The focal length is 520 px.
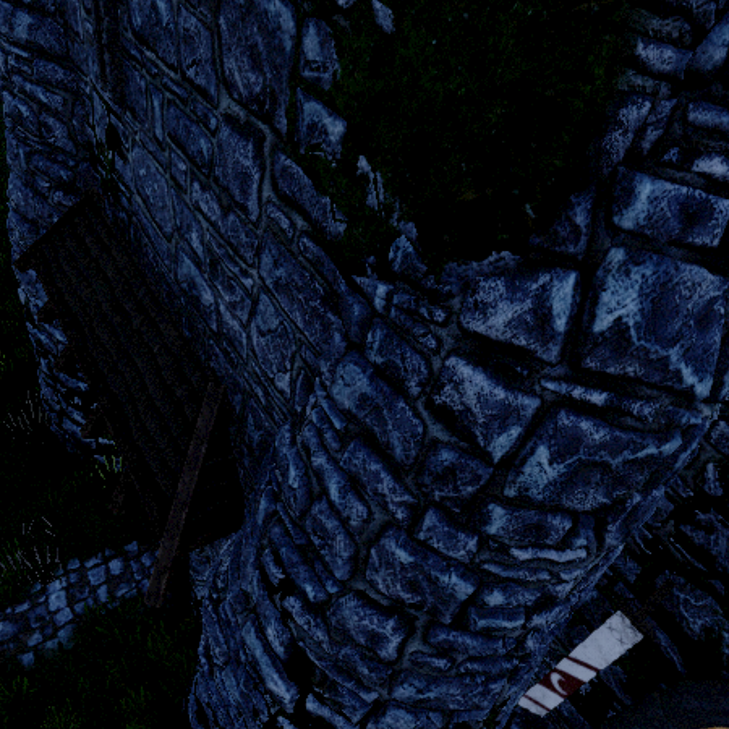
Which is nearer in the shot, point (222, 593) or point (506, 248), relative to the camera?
point (506, 248)

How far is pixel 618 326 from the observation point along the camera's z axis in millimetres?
2184

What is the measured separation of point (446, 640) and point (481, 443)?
1826mm

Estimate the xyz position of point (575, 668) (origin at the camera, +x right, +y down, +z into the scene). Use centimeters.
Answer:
(244, 348, 572)

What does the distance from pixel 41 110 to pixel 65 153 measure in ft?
2.01

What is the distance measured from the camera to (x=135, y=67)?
5.48 metres

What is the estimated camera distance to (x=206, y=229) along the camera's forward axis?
5038 millimetres

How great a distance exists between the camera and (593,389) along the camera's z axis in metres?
2.30

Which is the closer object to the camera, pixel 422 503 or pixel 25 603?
pixel 422 503

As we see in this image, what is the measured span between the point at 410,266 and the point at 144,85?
4.23m

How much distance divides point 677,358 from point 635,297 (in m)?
0.35

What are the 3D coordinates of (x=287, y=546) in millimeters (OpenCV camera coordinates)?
(-614, 1502, 4319)

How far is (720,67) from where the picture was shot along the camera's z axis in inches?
76.8

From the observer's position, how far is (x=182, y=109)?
4768 millimetres

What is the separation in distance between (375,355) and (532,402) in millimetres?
1012

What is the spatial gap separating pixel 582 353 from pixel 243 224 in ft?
10.0

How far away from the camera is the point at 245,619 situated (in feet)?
17.0

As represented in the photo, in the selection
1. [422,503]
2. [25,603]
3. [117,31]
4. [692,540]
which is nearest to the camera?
[422,503]

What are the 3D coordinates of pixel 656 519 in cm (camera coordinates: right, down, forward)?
(324, 171, 545)

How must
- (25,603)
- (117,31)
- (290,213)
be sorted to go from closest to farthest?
1. (290,213)
2. (117,31)
3. (25,603)

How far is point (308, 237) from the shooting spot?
3.56 m

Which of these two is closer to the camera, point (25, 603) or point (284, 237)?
point (284, 237)

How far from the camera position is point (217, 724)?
7427 mm
